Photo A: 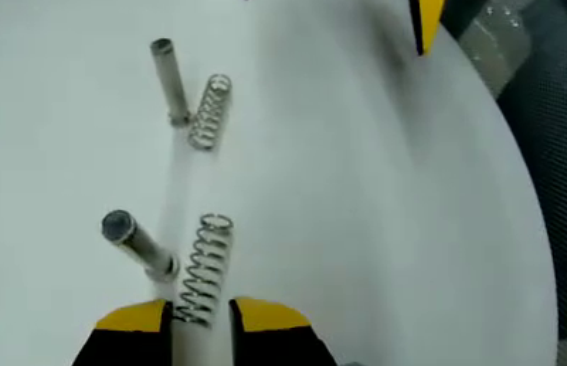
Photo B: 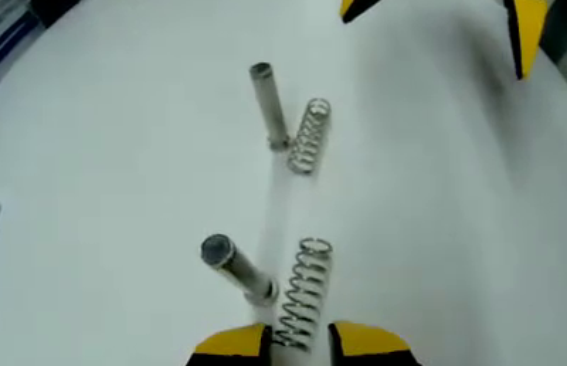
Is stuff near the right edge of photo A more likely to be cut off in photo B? yes
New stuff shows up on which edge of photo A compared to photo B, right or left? right
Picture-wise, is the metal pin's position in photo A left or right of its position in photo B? left
